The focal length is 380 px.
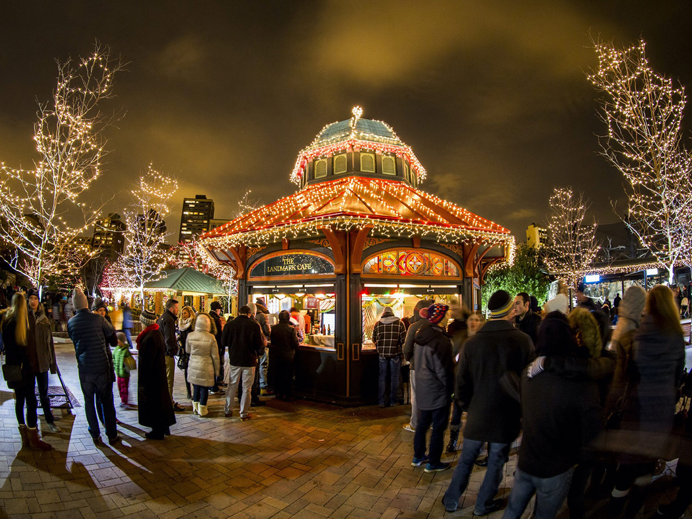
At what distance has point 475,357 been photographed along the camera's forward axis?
341 cm

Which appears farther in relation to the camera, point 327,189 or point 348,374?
point 327,189

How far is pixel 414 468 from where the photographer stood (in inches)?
179

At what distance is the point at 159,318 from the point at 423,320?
498cm

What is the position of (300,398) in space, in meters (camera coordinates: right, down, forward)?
(-0.96, 2.89, 7.91)

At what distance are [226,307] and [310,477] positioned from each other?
975 inches

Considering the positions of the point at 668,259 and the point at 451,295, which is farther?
the point at 668,259

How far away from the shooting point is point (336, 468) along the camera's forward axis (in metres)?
4.55

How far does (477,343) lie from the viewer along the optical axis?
3.42 meters

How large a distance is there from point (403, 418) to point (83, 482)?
459cm

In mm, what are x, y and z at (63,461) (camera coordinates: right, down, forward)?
(-3374, 2413, 4466)

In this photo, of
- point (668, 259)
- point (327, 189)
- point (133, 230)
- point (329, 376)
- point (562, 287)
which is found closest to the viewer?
point (562, 287)

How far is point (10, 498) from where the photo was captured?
3.61 meters

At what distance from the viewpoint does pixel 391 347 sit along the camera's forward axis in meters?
7.08

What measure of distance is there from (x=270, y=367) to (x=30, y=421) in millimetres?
4016

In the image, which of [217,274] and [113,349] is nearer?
[113,349]

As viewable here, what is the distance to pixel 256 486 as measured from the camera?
4.10 meters

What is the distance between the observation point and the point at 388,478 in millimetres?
4292

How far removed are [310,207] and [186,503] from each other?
5631 millimetres

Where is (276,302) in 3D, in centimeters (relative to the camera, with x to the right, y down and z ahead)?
(-206, 128, 1117)

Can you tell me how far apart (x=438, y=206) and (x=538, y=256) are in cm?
3341

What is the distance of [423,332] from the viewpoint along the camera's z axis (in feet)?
15.3

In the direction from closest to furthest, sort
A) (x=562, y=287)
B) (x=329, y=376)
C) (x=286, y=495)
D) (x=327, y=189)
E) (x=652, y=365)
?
(x=652, y=365)
(x=286, y=495)
(x=562, y=287)
(x=329, y=376)
(x=327, y=189)
